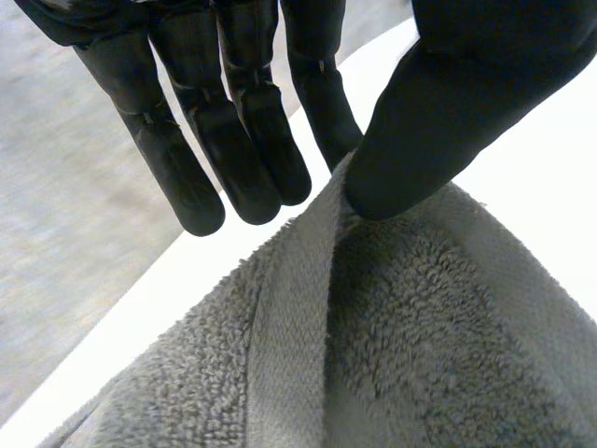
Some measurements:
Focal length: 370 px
In camera coordinates, the surface at column 93, row 133 has a depth of 0.561 m.
In camera coordinates, the surface at column 38, row 198 has a depth of 0.516 m.
In camera coordinates, the surface at column 18, row 395 has a depth of 0.492 m.
In camera coordinates, the surface at column 35, row 38 has a depth of 0.523 m.
In camera coordinates, the surface at column 45, row 366 has a depth of 0.511 m.
In camera coordinates, the surface at column 81, row 172 has a depth of 0.549 m.
